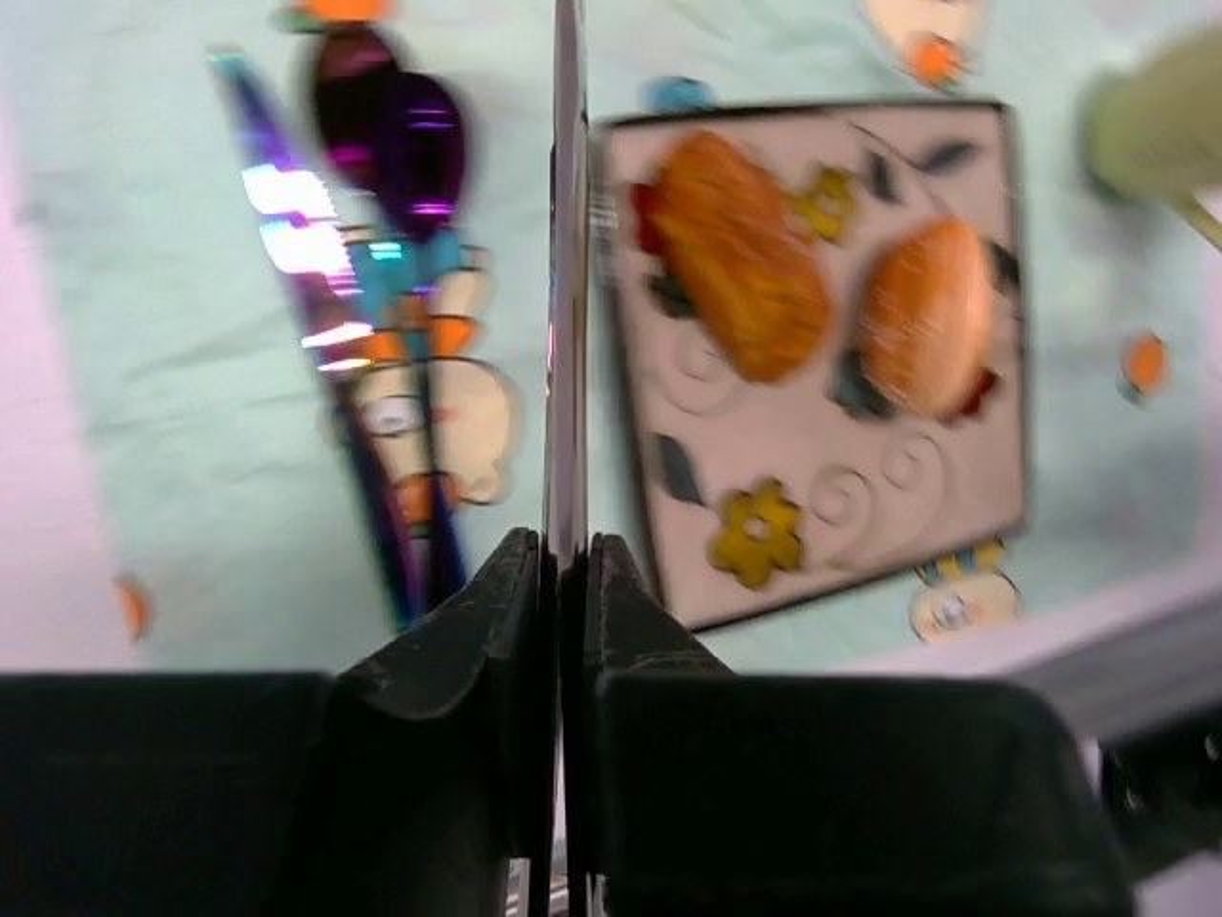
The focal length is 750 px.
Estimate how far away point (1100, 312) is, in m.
0.406
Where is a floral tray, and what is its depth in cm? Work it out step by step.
Pixel: (795, 488)
Edge pixels: (800, 108), (841, 590)
Size in pixels = √((841 - 800)² + (590 - 108)²) = 484 px
Physical size ≈ 21.2 cm
Depth = focal length × physical size / size in pixels = 750 × 21.2 / 484 = 32.9 cm
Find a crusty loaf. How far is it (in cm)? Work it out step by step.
Pixel: (739, 256)
Edge pixels: (677, 147), (807, 359)
Size in pixels = √((807 - 677)² + (359 - 147)²) = 249 px
Physical size ≈ 9.7 cm
Depth = focal length × physical size / size in pixels = 750 × 9.7 / 249 = 29.2 cm
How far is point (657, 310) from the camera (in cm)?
30.2
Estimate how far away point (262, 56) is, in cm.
25.3
